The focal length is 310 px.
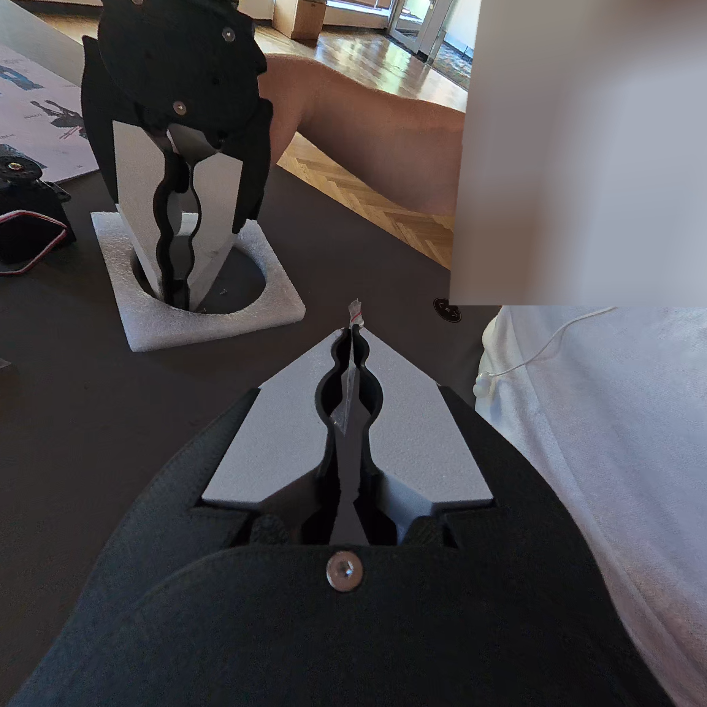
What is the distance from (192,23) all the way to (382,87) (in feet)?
19.45

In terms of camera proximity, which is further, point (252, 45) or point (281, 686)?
point (252, 45)

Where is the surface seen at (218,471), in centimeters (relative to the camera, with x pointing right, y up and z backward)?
(-3.1, -2.7, -7.0)

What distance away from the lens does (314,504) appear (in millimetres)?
73

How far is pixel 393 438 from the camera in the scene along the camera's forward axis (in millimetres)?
78

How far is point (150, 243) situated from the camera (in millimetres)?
185

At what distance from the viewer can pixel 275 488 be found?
67 mm

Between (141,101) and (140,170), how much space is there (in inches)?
1.24

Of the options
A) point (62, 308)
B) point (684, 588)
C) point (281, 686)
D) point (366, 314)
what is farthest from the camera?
point (366, 314)

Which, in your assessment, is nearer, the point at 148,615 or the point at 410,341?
the point at 148,615

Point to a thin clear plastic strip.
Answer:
[349,382]

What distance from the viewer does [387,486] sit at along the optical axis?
0.224 ft

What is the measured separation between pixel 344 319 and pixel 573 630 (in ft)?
0.78

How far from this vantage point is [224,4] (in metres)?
0.15

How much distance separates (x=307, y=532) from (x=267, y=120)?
0.755 ft

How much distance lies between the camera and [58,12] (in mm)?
2553

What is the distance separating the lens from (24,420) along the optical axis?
0.489ft

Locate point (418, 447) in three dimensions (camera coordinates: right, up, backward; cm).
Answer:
(1.6, -2.3, -7.6)
